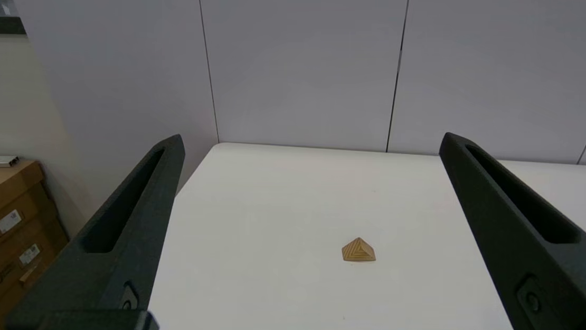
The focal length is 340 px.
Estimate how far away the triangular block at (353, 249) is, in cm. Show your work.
Physical span ≈ 4.6 cm
Edge pixels: (341, 250), (372, 248)
Apparent span = √((372 − 341)² + (250 − 248)²) = 31 px
Depth = focal length × physical span ÷ apparent span = 340 × 4.6 ÷ 31 = 50.5 cm
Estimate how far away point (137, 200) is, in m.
0.093
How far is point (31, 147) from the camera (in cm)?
99.5
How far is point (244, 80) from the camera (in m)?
0.735
